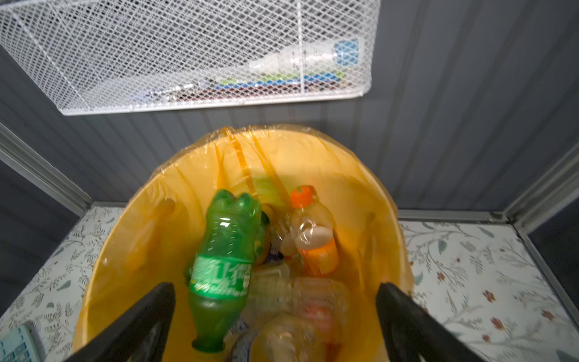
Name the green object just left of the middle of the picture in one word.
Bottle
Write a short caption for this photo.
A yellow bin holds several empty-looking plastic bottles beneath a white mesh rack.
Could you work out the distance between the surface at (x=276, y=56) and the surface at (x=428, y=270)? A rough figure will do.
around 455 millimeters
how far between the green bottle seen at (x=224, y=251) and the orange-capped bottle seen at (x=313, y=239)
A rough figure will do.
around 137 millimeters
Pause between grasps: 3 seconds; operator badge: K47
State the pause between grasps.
The pause between grasps is 3 seconds.
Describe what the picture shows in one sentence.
Looking down into a round yellow bin, you can see a green bottle, an orange-capped bottle and other clear plastic items, with a white mesh rack above and a patterned floor around it.
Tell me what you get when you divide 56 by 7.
It is 8.
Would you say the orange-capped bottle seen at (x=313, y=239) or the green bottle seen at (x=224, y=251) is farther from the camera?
the orange-capped bottle
